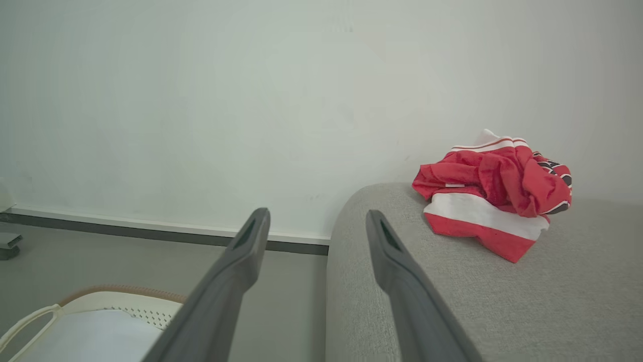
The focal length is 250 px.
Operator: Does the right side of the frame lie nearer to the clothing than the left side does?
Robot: yes
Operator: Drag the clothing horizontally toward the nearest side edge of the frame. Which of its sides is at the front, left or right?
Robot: right
